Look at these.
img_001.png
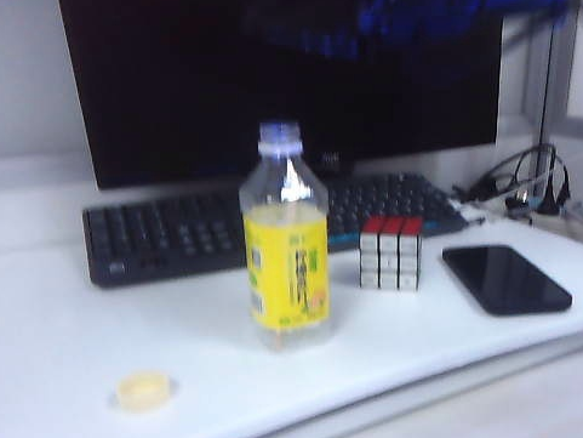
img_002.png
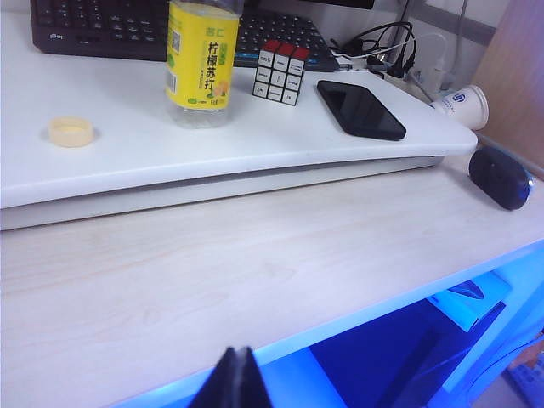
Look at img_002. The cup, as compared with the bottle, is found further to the right in the image.
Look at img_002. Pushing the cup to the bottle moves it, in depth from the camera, closer
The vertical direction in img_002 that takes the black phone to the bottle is up.
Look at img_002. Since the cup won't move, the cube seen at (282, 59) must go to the right in the image to meet it.
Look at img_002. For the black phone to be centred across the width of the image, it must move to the left.
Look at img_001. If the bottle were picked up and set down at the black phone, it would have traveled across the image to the right.
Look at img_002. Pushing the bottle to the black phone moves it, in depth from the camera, farther
